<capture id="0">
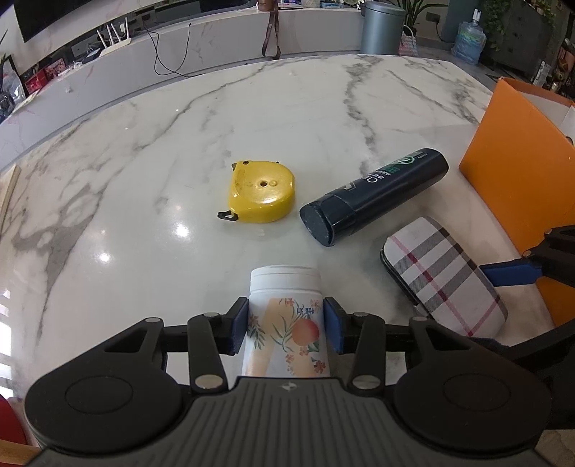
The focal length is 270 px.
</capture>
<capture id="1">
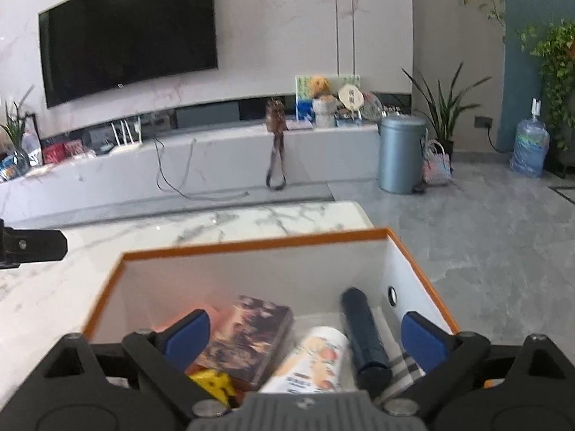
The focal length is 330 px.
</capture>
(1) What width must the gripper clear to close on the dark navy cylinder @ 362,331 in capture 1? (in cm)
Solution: 3 cm.
